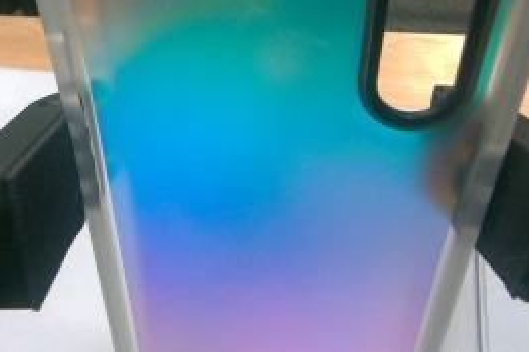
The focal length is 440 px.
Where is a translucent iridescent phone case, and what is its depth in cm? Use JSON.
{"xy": [284, 218], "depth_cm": 8.9}
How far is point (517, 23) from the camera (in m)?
0.068
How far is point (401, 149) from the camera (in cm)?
7.9
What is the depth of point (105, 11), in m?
0.073
